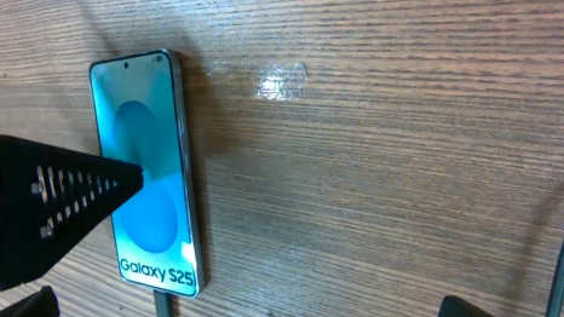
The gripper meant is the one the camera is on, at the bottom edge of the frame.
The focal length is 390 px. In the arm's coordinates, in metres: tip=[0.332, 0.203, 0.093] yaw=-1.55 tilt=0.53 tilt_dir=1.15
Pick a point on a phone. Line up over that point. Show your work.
Phone: pixel (134, 80)
Spot straight below the gripper: (352, 204)
Error right in the picture ≈ -0.124 m
Error up in the picture ≈ 0.057 m
Picture right, in the arm's axes = (cos(yaw), sin(yaw)) = (cos(-1.55), sin(-1.55)) = (0.021, -1.000)
Picture up, in the arm's axes = (-sin(yaw), cos(yaw)) = (1.000, 0.021)
Move = error right × picture right + error up × picture up = -0.124 × (0.021, -1.000) + 0.057 × (1.000, 0.021) = (0.054, 0.125) m
Goal = tip + move = (0.332, 0.203) + (0.054, 0.125) = (0.386, 0.328) m
Length of the move = √(0.054² + 0.125²) = 0.136 m
Lined up before the move (within 0.02 m)? 0.136 ≥ 0.02, so no
